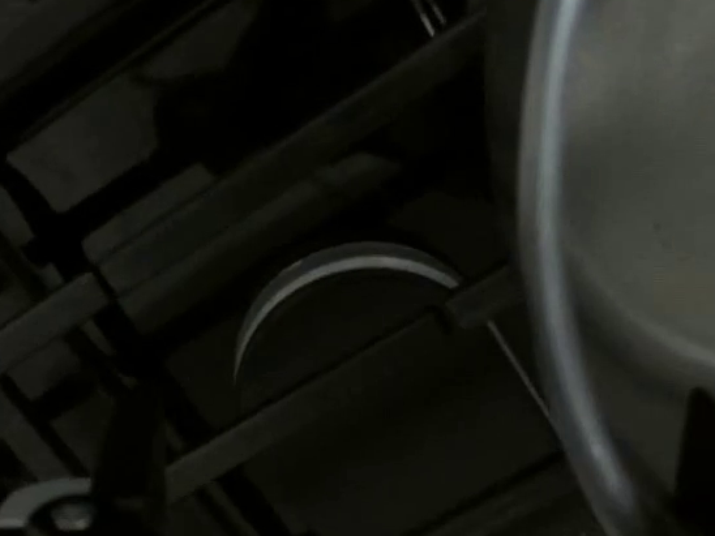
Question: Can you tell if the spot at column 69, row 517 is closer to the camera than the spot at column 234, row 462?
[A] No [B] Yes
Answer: B

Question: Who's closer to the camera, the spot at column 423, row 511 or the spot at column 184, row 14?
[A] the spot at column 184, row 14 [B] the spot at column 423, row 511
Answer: A

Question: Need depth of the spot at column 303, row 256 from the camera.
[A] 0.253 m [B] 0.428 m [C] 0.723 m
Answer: A

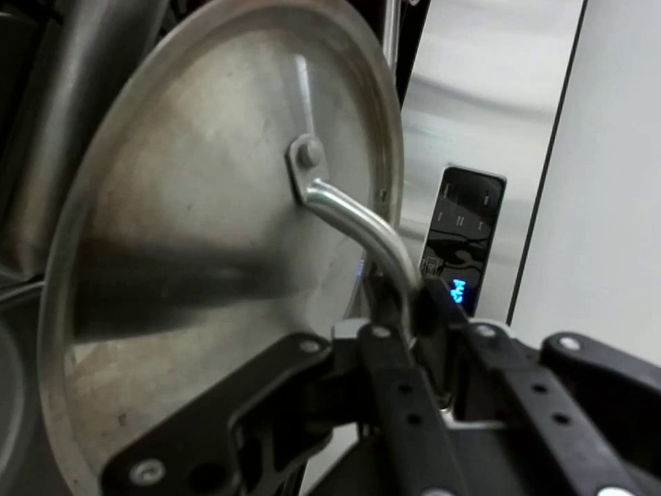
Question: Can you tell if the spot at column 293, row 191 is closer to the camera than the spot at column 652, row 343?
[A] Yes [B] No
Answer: A

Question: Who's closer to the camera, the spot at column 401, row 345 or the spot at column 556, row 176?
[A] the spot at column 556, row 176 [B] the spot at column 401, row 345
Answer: B

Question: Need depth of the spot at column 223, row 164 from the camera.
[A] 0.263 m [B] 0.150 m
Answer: B

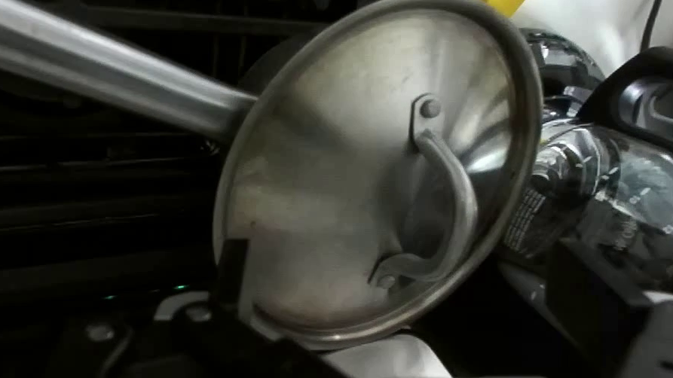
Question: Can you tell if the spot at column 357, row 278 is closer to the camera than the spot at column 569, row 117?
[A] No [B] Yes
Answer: B

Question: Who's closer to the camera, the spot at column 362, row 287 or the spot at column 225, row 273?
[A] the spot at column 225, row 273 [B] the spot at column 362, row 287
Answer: A

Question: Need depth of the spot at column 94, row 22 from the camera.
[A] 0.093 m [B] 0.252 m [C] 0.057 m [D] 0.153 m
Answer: B

